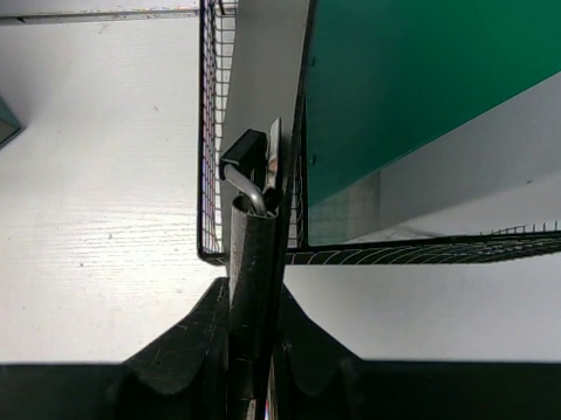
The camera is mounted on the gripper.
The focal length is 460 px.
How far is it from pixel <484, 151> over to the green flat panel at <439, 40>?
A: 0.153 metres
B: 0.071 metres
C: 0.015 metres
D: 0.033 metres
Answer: B
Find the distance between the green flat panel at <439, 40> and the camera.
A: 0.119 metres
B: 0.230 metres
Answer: B
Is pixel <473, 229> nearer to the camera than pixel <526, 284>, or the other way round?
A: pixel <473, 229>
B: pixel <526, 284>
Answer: A
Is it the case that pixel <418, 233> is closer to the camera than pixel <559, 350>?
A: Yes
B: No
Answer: A
